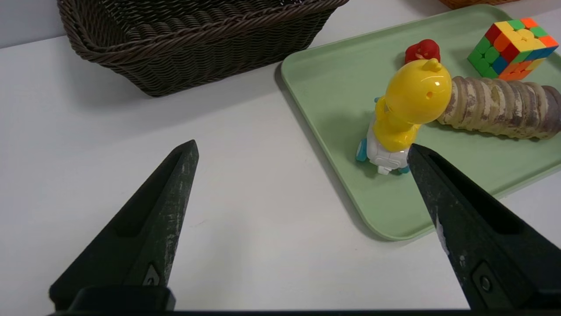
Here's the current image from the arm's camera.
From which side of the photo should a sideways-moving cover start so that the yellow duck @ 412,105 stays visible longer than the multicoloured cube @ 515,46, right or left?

right

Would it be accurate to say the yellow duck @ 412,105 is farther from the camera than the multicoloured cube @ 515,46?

no

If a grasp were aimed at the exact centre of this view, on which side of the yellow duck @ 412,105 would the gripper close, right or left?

left

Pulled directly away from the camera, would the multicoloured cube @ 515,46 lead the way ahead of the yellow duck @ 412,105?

yes

